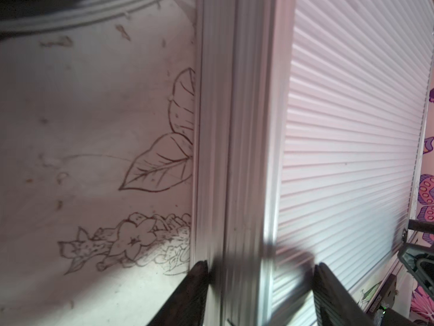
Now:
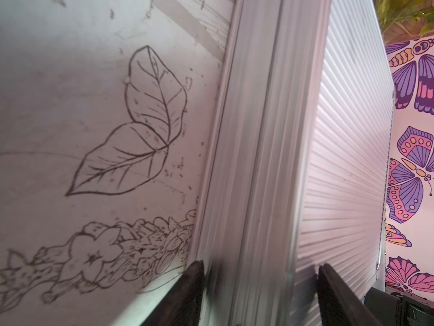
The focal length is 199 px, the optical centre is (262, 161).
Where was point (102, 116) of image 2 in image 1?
[150, 128]
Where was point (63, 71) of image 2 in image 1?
[124, 92]
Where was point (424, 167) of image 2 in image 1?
out of view
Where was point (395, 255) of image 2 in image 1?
hidden
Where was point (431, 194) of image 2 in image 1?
out of view
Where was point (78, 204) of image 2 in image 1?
[127, 197]
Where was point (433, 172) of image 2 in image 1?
out of view
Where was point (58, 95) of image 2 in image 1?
[120, 111]
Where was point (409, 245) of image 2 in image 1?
out of view
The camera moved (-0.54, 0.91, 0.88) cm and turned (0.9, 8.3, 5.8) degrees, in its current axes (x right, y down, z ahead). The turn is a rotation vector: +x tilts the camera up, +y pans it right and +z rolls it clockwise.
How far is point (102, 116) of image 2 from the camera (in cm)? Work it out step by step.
Match in image 1: (150, 128)
Lens distortion: small
With the camera's turn undone = (150, 128) rotated by (-0.9, -8.3, -5.8) degrees = (106, 142)
Disparity in y = 142 − 116 = 26 px
Pixels from centre = 142 − 161 = -19 px
Depth = (focal length × move down − pixels from centre × move ahead) / disparity = (199 × 0.91 − (-19) × 0.88) / 26 = (181.09 − (-16.72)) / 26 = 197.81 / 26 = 7.6 cm
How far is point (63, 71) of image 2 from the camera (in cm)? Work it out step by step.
Match in image 1: (124, 92)
Lens distortion: small, but non-square pixels can throw off triangulation
Estimated depth ≈ 6.9 cm
